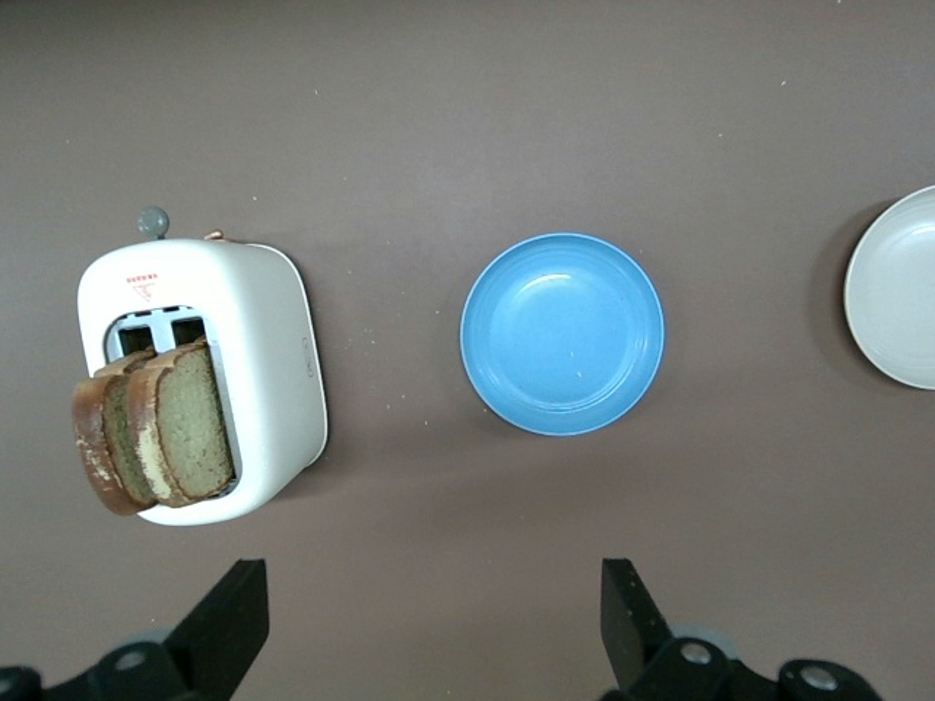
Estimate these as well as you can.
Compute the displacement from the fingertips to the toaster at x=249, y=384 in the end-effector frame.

That's 161 millimetres left, 17 millimetres up and 270 millimetres forward.

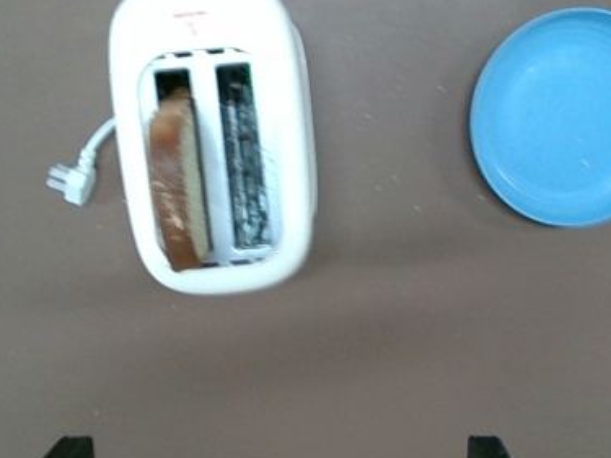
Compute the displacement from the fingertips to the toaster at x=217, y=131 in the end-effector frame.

That's 64 millimetres left, 93 millimetres up and 286 millimetres forward.

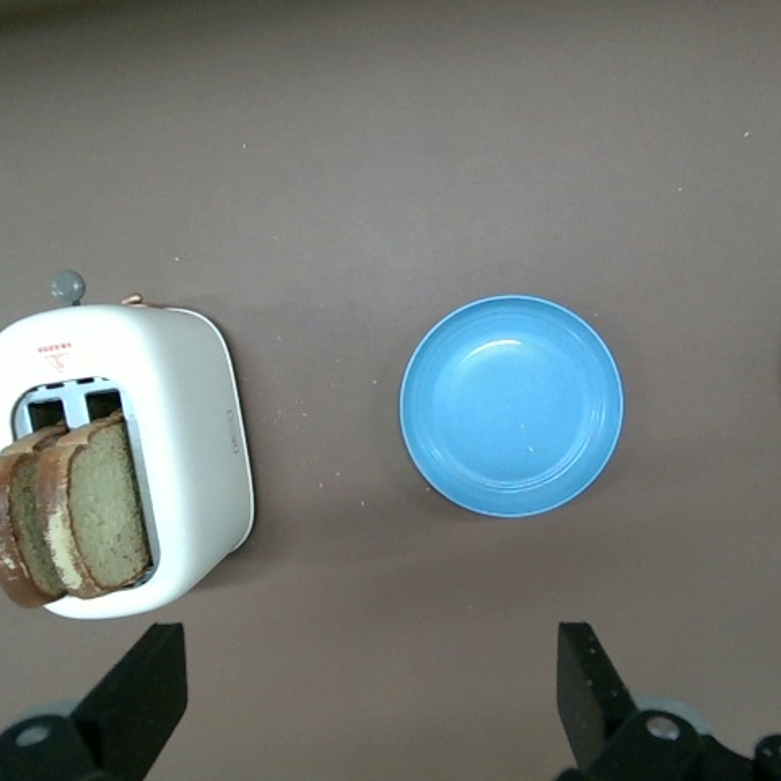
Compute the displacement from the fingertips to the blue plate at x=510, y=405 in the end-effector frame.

That's 98 millimetres right, 18 millimetres up and 420 millimetres forward.

